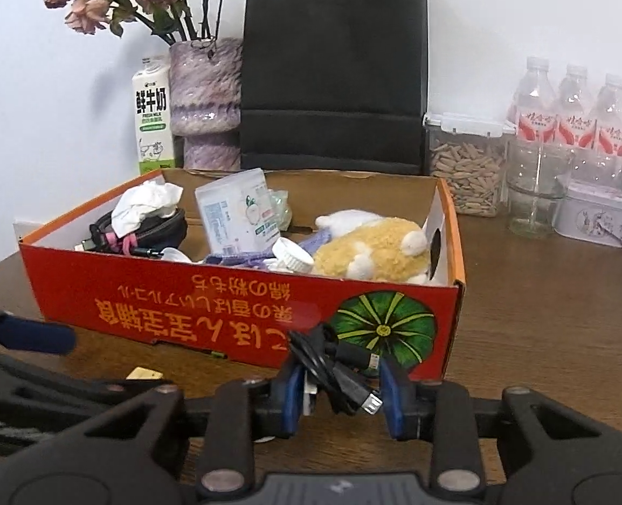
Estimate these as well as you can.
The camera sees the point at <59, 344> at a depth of 0.210 meters.
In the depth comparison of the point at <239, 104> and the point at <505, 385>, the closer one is the point at <505, 385>.
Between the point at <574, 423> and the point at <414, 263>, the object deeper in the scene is the point at <414, 263>.
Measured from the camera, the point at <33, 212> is 1.017 meters away.
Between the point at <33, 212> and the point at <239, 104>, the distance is 0.873 meters.
